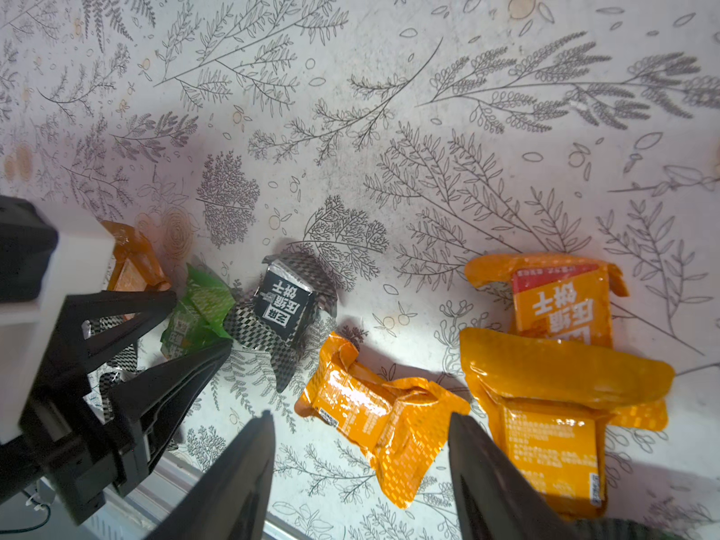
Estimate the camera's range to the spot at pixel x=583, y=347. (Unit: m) The depth is 0.115 metres.
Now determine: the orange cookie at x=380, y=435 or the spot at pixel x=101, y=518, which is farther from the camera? Farther: the spot at pixel x=101, y=518
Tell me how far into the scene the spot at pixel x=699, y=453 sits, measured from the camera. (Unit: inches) Roughly 4.8 inches.
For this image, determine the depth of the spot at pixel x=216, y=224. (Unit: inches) That's 8.7 inches.
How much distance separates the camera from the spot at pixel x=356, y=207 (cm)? I'd estimate 17.4 centimetres.
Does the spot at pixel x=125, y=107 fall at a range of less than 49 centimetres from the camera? yes
